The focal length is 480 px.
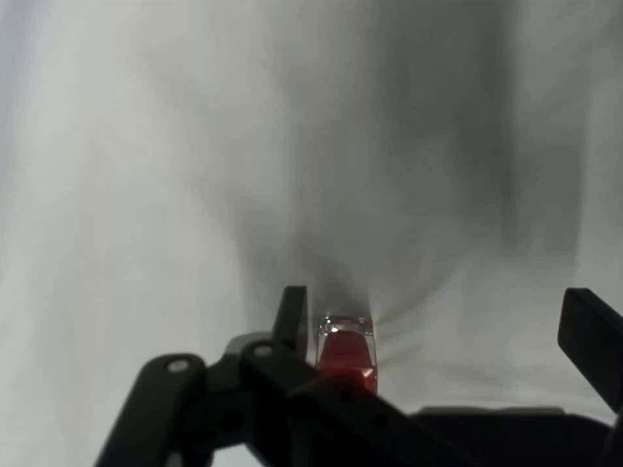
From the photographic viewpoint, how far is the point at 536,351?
0.229m

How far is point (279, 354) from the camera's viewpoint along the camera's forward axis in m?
0.114

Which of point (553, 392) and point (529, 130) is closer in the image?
point (529, 130)

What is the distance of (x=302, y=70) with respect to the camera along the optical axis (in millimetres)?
197

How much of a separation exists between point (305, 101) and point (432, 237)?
8.3 centimetres

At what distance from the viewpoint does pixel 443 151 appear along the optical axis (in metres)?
0.203

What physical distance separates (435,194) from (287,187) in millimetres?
66

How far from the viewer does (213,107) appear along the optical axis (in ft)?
0.674

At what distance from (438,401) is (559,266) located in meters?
0.091

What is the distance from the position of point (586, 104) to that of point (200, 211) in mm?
174

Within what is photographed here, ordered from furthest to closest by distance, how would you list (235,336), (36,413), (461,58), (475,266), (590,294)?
(36,413) > (235,336) > (475,266) > (461,58) > (590,294)

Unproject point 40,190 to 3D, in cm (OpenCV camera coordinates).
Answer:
(-12.1, -1.9, 22.3)

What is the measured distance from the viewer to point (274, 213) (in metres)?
0.218

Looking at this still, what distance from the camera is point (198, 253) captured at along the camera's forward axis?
0.746 ft

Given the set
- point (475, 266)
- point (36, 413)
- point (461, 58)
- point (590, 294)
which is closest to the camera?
point (590, 294)

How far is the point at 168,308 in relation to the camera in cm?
23.8

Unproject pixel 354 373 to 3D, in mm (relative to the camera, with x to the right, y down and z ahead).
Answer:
(17, 56, 189)

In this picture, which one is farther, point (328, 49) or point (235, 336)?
point (235, 336)

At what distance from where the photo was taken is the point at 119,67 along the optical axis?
0.203 metres

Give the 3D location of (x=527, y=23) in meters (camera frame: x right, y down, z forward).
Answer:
(0.086, -0.084, 0.185)

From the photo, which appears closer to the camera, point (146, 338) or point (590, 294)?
point (590, 294)

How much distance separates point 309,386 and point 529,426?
43mm
